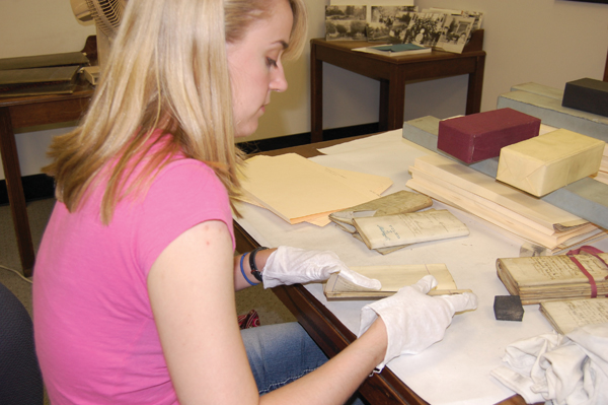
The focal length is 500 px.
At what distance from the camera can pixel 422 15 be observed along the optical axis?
2783mm

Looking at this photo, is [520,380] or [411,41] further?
[411,41]

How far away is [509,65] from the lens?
260 cm

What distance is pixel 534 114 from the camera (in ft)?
3.71

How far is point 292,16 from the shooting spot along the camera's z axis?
79cm

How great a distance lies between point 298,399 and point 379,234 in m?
0.34

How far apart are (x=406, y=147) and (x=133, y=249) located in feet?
3.03

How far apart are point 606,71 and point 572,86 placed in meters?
1.36

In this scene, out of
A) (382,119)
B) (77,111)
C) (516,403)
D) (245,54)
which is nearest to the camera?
(516,403)

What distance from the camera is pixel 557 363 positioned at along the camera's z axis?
57cm

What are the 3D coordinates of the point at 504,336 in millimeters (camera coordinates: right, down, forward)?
(266, 178, 662)

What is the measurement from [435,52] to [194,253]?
2.39m

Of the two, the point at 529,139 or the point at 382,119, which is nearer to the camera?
the point at 529,139

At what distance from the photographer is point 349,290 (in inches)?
28.6

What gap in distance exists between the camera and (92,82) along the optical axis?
195 centimetres

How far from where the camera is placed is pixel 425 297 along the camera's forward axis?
69 centimetres

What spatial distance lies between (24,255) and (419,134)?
1.74 m

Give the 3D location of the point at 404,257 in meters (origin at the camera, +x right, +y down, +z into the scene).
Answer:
(0.17, 0.09, 0.84)

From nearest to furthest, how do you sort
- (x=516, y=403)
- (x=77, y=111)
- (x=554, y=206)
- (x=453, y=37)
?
(x=516, y=403), (x=554, y=206), (x=77, y=111), (x=453, y=37)

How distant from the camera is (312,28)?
323cm

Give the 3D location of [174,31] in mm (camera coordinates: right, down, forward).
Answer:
(-166, -218, 638)

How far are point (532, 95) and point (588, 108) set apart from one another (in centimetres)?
16

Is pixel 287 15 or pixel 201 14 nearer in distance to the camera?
pixel 201 14
